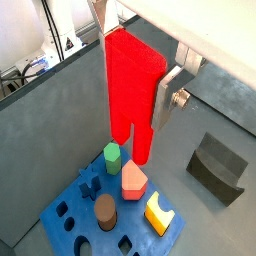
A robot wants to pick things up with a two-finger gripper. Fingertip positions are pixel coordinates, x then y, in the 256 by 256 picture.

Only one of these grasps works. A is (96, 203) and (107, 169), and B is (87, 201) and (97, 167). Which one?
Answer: B

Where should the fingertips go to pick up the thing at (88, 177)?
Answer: [[75, 192], [102, 175]]

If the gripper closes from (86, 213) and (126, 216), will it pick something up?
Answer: Yes

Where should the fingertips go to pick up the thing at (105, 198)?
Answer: [[92, 222], [120, 206]]

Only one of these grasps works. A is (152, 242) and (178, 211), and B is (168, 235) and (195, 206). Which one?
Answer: A

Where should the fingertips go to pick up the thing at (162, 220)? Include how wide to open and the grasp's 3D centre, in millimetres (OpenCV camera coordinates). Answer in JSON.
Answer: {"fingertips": [[149, 227], [162, 208]], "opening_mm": 41, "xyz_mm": [65, 136, 320]}

